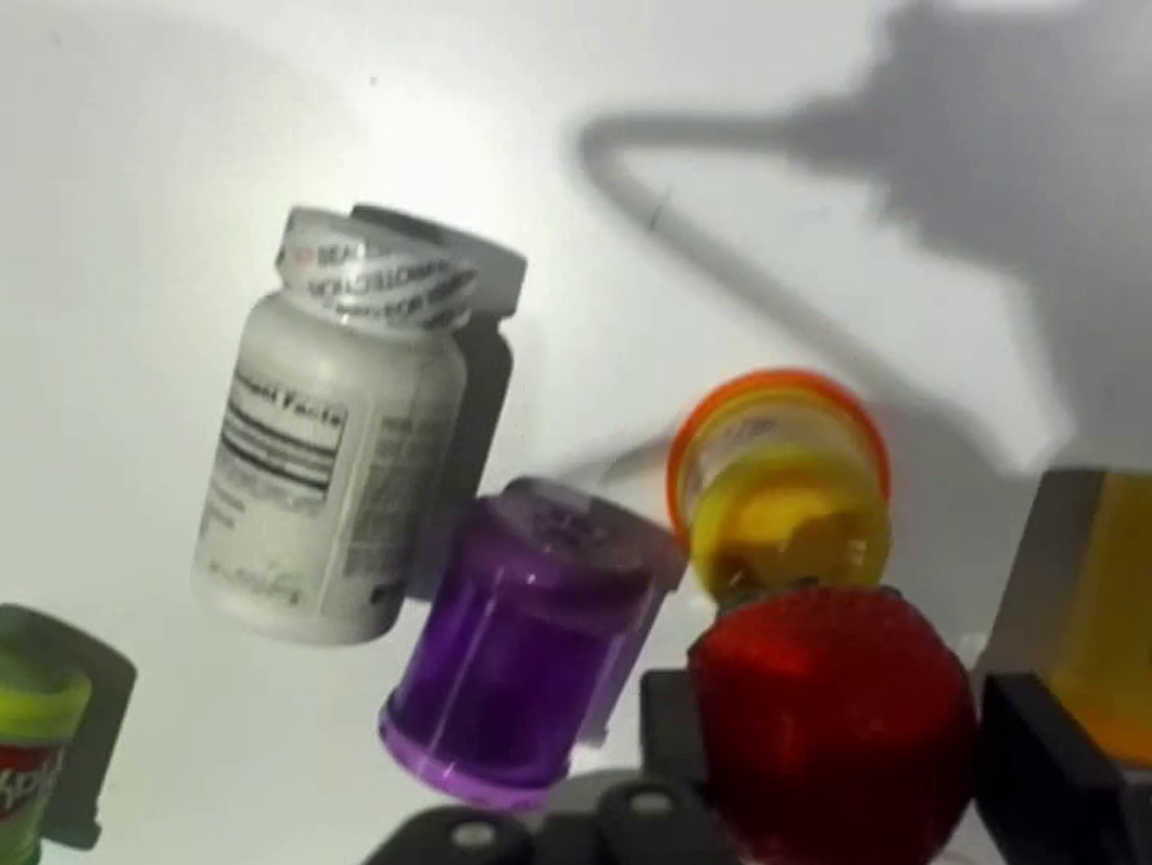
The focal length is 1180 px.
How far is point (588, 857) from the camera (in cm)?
12.4
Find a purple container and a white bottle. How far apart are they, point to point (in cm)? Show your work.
Purple container: pixel (565, 567), depth: about 24.3 cm
White bottle: pixel (344, 398), depth: about 23.0 cm
Offset across the image: about 5.4 cm
Depth offset = 24.3 - 23.0 = 1.3 cm
Total distance = sqrt(offset across the image^2 + depth offset^2) = sqrt(5.4^2 + 1.3^2) = 5.6 cm
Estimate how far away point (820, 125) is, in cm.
25.0
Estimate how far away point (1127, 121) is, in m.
0.246
